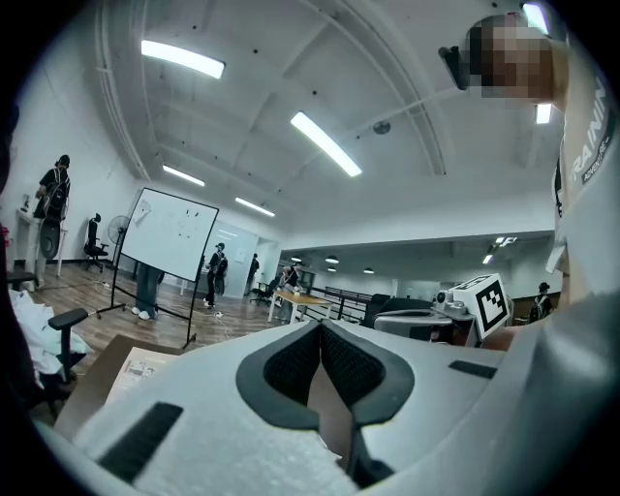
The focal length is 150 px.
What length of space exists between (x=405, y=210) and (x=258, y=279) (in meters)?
4.825

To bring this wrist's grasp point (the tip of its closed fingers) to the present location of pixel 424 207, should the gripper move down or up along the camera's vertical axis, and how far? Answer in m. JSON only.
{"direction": "up", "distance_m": 0.795}

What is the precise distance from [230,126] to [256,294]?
15.954ft

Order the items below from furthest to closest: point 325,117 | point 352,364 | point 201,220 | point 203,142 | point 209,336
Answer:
1. point 203,142
2. point 325,117
3. point 209,336
4. point 201,220
5. point 352,364

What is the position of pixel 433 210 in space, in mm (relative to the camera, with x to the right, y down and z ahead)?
(2092, -666, 2152)

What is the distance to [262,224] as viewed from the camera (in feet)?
16.755

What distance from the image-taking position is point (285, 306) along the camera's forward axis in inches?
133.85

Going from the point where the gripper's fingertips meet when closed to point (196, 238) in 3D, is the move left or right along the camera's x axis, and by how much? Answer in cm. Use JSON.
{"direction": "left", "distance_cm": 138.4}

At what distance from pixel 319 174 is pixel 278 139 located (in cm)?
128.5

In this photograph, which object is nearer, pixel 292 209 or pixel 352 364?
pixel 352 364

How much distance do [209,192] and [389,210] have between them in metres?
5.320

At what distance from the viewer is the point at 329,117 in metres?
1.944

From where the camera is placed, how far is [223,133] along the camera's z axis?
8.401 feet

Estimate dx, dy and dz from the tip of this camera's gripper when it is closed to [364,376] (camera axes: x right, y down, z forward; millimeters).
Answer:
(16, 9, -54)

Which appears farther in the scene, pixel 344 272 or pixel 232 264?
pixel 344 272

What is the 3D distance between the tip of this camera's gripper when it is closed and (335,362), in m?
0.037

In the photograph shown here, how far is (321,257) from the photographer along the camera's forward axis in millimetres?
5249

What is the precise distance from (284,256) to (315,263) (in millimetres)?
1166

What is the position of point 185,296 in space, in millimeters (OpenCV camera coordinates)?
(-3269, 1232, 2901)

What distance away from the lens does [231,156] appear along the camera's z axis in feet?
10.852

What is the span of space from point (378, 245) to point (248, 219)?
167.11 inches

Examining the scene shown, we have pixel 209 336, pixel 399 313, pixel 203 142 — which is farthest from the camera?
pixel 203 142

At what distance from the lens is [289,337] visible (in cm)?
7.6

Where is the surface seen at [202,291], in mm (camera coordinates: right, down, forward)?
(-3421, 1311, 3757)

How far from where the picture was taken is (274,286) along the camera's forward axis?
4437 mm

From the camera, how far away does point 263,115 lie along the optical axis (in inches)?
85.10
